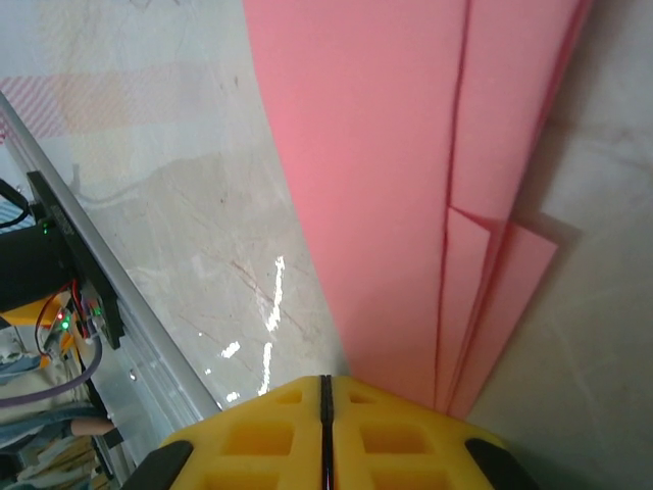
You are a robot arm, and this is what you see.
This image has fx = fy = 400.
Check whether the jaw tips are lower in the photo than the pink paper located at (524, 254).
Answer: Yes.
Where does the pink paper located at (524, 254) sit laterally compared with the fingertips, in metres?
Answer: 0.024 metres right.
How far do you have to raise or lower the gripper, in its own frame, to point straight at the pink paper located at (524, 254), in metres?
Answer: 0.049 metres up.
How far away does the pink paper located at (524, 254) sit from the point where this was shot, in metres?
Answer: About 0.050 metres.
